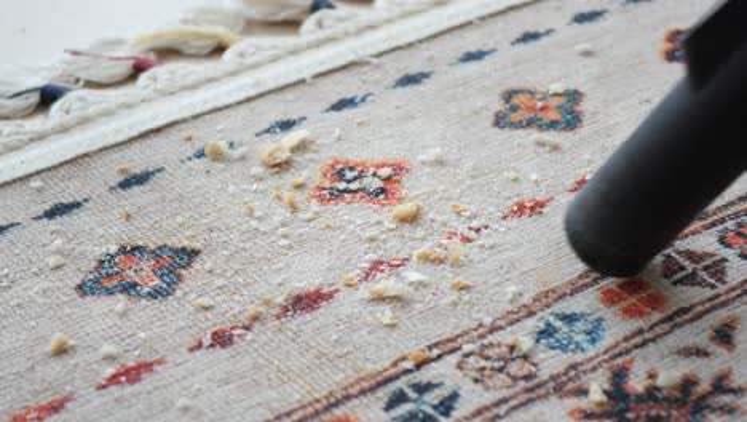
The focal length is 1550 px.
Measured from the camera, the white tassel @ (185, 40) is 27.8 inches away.
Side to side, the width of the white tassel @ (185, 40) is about 0.5 inches.
